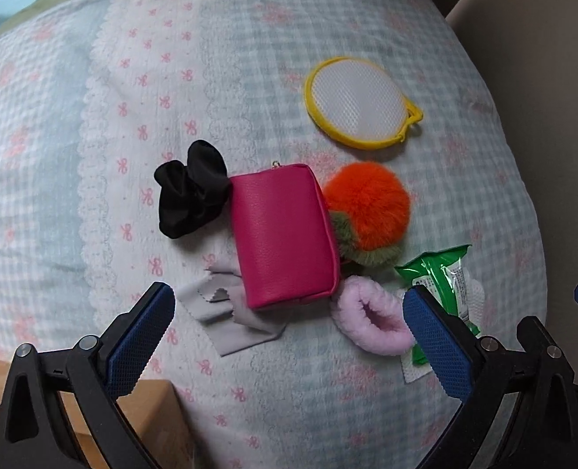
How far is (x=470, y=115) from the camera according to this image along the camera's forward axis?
0.884 feet

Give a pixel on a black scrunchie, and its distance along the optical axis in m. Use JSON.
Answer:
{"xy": [190, 197], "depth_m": 0.186}

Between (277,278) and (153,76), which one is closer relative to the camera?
(277,278)

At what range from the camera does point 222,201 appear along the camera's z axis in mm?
208

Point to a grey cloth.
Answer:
[227, 315]

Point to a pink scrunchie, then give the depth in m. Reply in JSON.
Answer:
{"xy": [372, 320], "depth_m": 0.192}

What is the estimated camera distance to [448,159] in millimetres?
256

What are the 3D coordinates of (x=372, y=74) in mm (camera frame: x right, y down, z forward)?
(86, -163, 235)

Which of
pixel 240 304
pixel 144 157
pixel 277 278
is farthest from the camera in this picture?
pixel 144 157

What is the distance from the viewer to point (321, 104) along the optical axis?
22.4 cm

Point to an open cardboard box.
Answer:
(148, 414)

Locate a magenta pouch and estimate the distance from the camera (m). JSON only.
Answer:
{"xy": [285, 236], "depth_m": 0.177}

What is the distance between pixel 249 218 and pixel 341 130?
0.116 meters

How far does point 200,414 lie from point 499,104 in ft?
2.351

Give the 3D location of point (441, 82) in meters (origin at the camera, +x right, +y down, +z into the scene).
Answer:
(0.197, -0.189, 0.267)

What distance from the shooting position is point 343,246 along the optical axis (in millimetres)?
192

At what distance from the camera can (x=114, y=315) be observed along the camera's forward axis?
0.658 ft

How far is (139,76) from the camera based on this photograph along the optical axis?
215 mm

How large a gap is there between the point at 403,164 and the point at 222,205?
17.7 cm

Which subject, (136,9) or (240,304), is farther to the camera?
(136,9)

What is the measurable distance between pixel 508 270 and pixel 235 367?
1.076 ft

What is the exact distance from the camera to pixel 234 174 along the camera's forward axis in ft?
0.738

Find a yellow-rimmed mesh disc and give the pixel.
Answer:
(358, 99)
